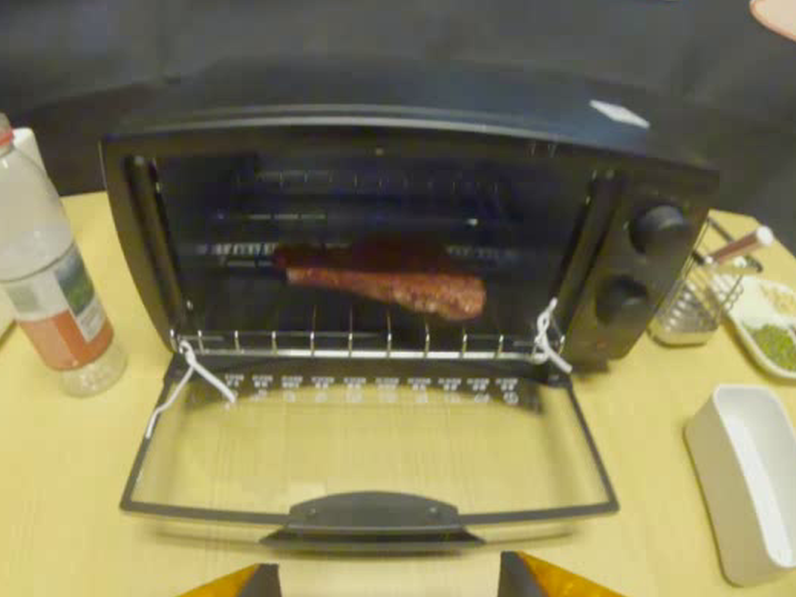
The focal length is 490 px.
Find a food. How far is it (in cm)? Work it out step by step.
Location: (394, 270)
Endpoints: (283, 246), (485, 293)
Size in the image = sqrt((485 - 283)^2 + (293 - 246)^2) = 207 px
Physical size ≈ 12.9 cm
Depth = focal length * physical size / size in the image = 490 * 12.9 / 207 = 30.5 cm
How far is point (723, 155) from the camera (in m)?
0.559
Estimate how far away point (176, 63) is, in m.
0.449
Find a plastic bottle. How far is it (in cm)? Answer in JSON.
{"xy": [19, 221], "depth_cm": 21.6}
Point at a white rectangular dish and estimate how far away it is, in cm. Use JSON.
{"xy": [740, 415], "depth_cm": 29.4}
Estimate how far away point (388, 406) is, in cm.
32.4
